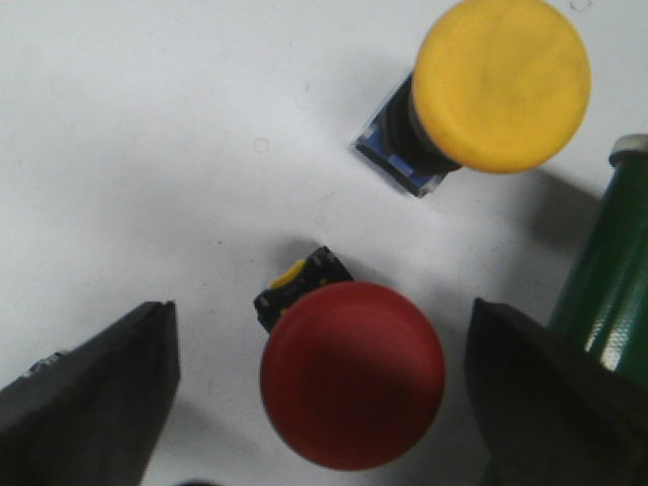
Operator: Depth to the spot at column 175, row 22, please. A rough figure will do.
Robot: 17 centimeters.
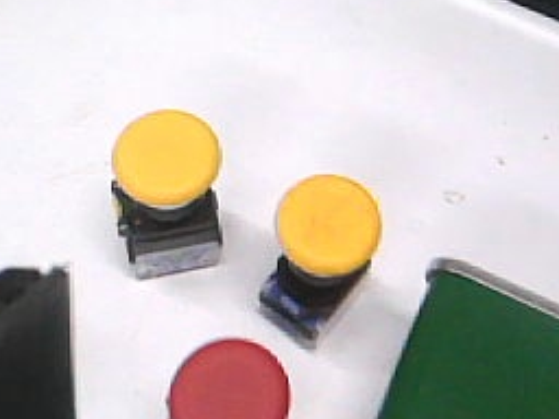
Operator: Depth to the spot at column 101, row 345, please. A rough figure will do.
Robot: 43 centimeters.
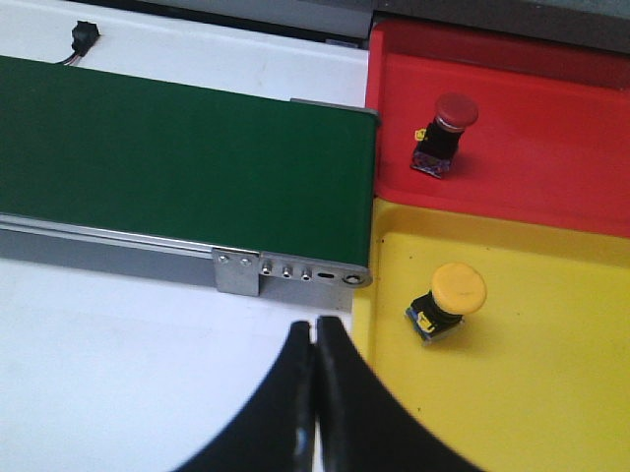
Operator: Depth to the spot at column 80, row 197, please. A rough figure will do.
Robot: 35 centimeters.
